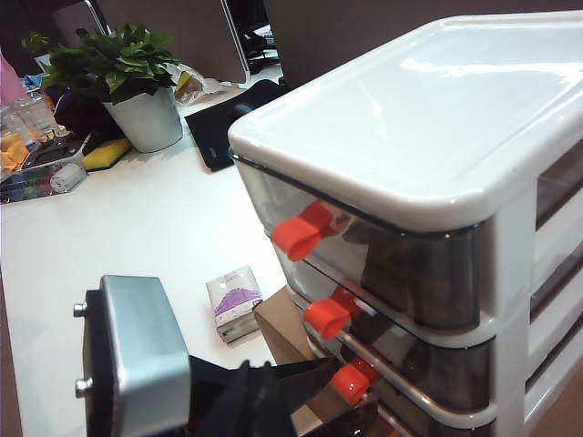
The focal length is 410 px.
How far does the drawer located at column 428, row 199 sit from point column 12, row 344?
a. 82.7 cm
b. 58.5 cm
c. 116.9 cm
Answer: b
Say how far point column 178, row 159 is from point column 34, row 399.
a. 15.7 cm
b. 55.7 cm
c. 29.6 cm
Answer: b
How far is the drawer located at column 428, row 199 from me, looking through this camera?
a. 3.6 cm
b. 6.3 cm
c. 19.3 cm
d. 11.1 cm
Answer: d
Can you tell if point column 119, row 103 is more than 40 cm away from the camera?
a. Yes
b. No
Answer: a
